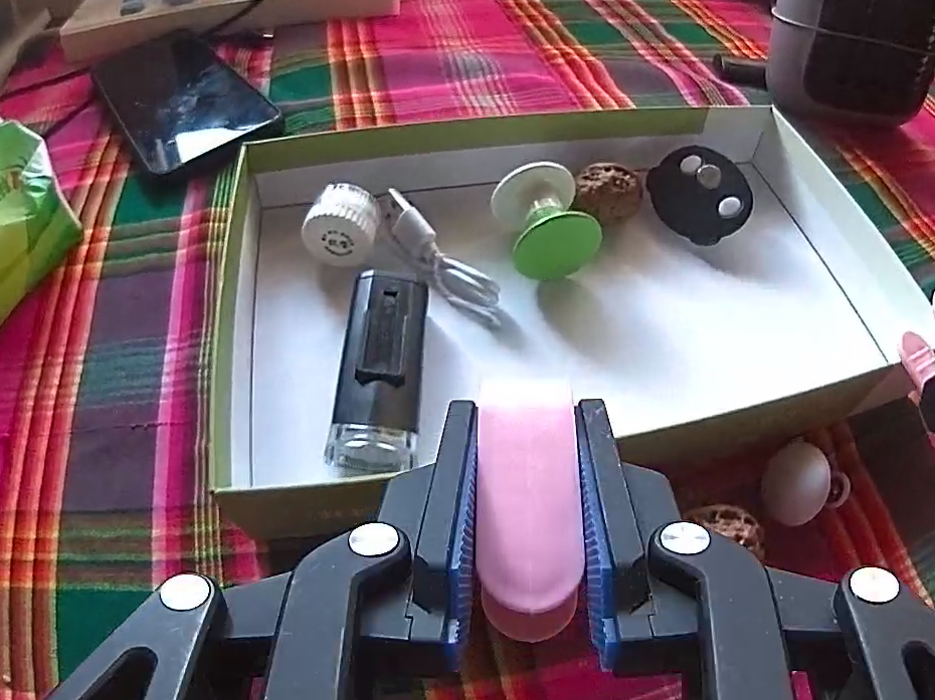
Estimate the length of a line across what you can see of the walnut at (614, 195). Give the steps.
Physical size ~ 2.7 cm
Opposite edges: (575, 188), (641, 201)
Size in pixels = sqrt((641 - 575)**2 + (201 - 188)**2) = 67 px
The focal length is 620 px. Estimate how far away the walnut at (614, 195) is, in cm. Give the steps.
Distance from the camera = focal length * physical size / size in pixels = 620 * 2.7 / 67 = 25.0 cm
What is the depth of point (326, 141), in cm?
23.1
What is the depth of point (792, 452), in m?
0.168
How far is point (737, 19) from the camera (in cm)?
44.8
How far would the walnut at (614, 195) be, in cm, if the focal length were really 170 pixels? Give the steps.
Distance from the camera = focal length * physical size / size in pixels = 170 * 2.7 / 67 = 6.9 cm
